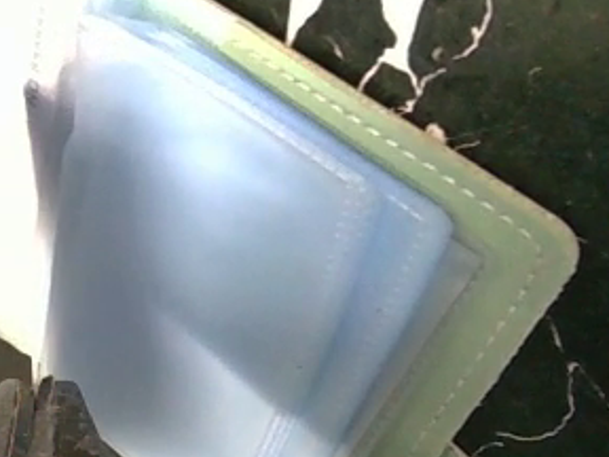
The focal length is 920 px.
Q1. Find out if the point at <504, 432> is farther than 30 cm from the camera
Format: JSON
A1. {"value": false}

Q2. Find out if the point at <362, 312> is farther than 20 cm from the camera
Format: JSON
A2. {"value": false}

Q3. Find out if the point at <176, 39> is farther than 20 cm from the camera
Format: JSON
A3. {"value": false}

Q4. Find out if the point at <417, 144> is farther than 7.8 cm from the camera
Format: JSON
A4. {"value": true}

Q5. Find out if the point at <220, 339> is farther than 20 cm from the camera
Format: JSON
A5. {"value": false}

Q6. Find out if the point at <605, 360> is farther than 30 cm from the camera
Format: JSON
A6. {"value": false}

